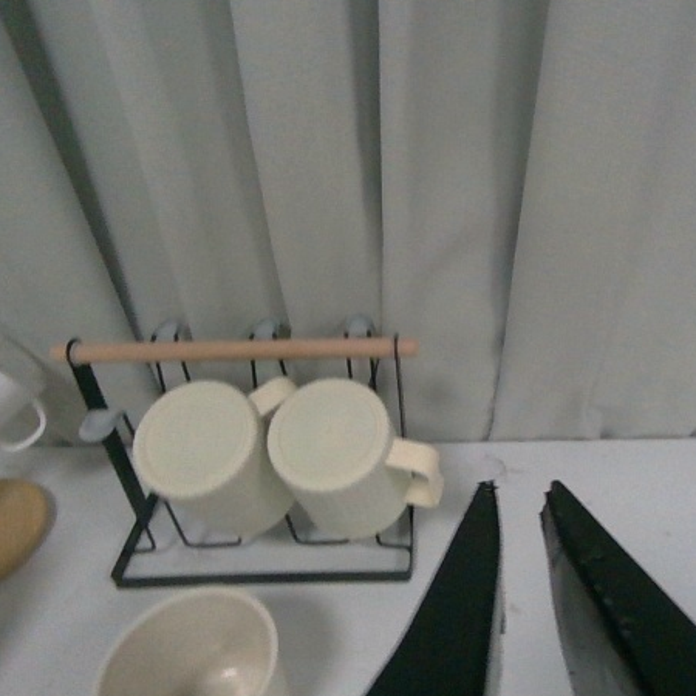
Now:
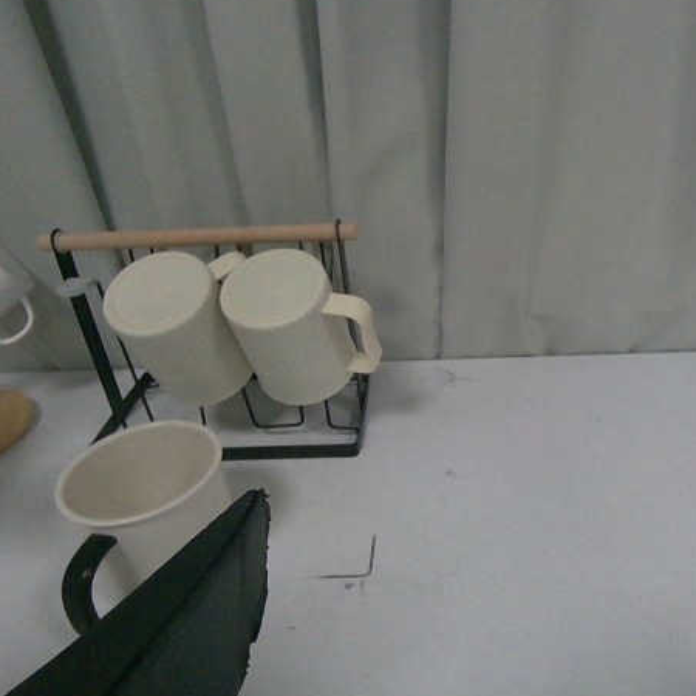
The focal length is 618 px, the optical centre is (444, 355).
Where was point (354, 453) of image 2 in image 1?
[406, 578]
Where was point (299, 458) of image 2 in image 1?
[345, 582]
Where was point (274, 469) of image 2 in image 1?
[320, 596]
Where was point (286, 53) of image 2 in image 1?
[340, 146]
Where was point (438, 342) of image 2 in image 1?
[488, 427]
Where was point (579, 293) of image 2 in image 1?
[648, 384]
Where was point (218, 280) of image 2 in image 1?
[263, 418]
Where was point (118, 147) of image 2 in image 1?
[138, 236]
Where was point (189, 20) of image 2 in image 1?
[225, 106]
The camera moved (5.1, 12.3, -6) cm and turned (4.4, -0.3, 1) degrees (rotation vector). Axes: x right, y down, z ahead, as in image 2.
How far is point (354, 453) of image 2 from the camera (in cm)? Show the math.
Match in image 1: (406, 578)
Lens distortion: small
Without the rotation = (406, 578) rotated by (-4.4, 0.3, -1) degrees = (413, 634)
Shift in y = 634 - 453 = 181 px
Pixels from centre = 634 - 355 = 279 px
Depth = (focal length * move down - pixels from centre * move ahead) / shift = (618 * 12.3 - 279 * (-6)) / 181 = (7601.4 - (-1674)) / 181 = 9275.4 / 181 = 51.2 cm
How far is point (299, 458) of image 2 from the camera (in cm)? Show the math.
Match in image 1: (345, 582)
Lens distortion: small
Without the rotation = (345, 582) rotated by (-4.4, 0.3, -1) degrees = (350, 639)
Shift in y = 639 - 458 = 181 px
Pixels from centre = 639 - 355 = 284 px
Depth = (focal length * move down - pixels from centre * move ahead) / shift = (618 * 12.3 - 284 * (-6)) / 181 = (7601.4 - (-1704)) / 181 = 9305.4 / 181 = 51.4 cm
